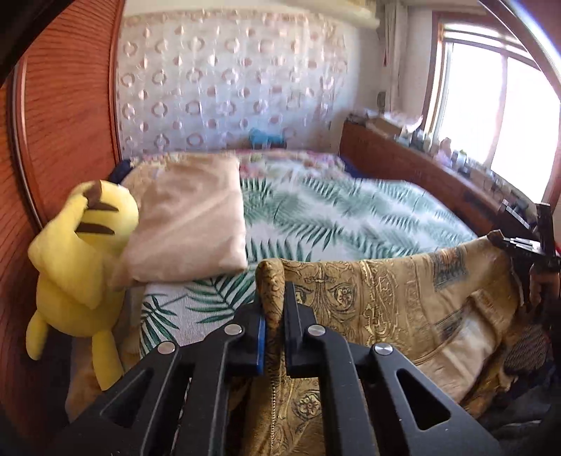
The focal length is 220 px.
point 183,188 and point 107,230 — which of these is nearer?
point 183,188

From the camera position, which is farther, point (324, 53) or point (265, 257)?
point (324, 53)

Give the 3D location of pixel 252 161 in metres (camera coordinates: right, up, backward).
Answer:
(-0.124, 0.425, -1.171)

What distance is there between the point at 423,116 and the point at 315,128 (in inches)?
43.18

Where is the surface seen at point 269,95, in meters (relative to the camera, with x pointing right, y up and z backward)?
(-0.043, 1.262, -1.641)

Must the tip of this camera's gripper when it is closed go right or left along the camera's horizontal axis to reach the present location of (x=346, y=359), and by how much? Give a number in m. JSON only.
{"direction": "right", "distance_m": 0.024}

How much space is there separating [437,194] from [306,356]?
5.365ft

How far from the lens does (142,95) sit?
4.229 feet

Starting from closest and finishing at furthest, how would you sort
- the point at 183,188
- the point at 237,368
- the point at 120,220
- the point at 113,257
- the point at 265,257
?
the point at 237,368
the point at 265,257
the point at 183,188
the point at 113,257
the point at 120,220

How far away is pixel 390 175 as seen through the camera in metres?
1.588

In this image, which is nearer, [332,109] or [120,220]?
[120,220]

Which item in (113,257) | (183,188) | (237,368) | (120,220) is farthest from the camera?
(120,220)

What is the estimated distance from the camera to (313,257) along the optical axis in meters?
0.258

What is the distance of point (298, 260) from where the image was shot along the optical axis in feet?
0.822

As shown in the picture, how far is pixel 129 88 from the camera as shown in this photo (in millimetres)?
1197

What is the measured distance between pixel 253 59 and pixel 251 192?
1.763 m

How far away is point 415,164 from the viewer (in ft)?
4.346

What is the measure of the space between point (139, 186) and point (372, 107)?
2.344m

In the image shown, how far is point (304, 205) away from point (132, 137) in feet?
6.285

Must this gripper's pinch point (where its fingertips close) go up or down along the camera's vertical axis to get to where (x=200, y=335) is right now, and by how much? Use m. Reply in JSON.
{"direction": "down", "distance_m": 0.051}

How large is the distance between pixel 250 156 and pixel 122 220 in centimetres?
96.3

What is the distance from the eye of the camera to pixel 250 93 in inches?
62.61

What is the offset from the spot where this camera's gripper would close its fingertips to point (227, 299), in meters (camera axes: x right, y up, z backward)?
(-0.045, -0.025, -0.070)

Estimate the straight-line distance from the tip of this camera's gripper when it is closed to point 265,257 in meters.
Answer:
0.119

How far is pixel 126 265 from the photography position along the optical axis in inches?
7.79

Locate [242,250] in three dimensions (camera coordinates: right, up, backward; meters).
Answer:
(-0.033, -0.014, -0.230)

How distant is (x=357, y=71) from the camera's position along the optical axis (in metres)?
1.613
